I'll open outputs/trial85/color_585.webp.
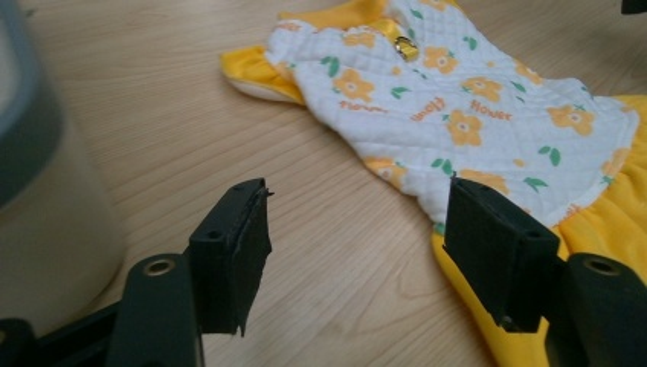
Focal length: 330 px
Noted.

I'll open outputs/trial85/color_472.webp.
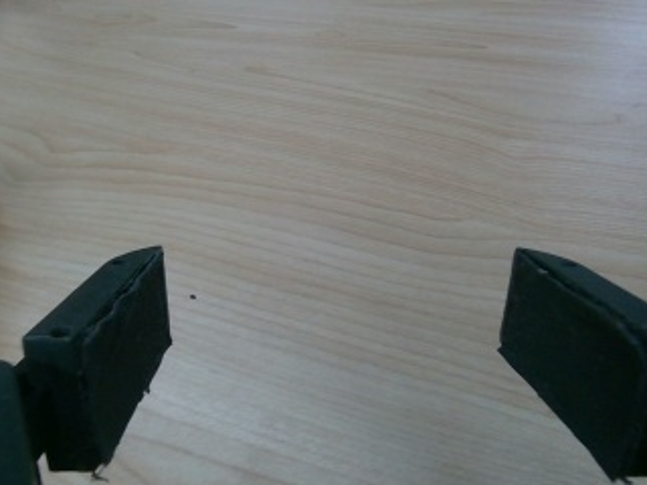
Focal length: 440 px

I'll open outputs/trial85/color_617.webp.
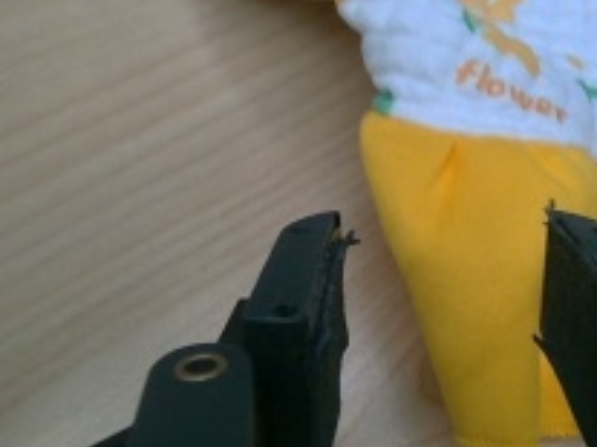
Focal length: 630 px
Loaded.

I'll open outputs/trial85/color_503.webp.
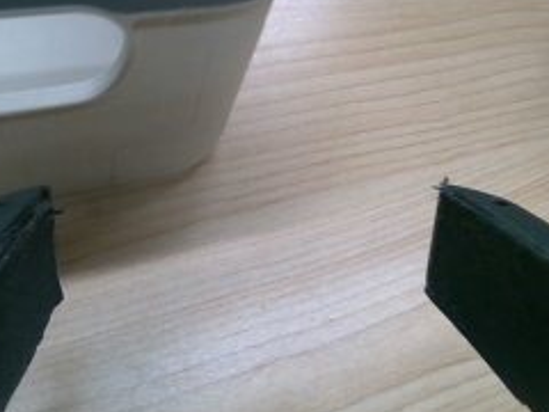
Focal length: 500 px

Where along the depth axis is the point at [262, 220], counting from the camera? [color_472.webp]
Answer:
0.195 m.
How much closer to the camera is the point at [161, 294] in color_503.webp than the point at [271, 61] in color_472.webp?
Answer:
0.139 m.
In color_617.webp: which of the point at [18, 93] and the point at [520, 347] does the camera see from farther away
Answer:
The point at [18, 93].
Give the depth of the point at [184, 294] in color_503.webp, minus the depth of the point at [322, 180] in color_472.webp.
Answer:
-0.062 m.
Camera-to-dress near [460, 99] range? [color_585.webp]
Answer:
0.224 m.
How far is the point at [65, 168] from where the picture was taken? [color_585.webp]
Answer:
0.101 m.
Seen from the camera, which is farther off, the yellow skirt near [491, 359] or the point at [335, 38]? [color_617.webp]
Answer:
The point at [335, 38].
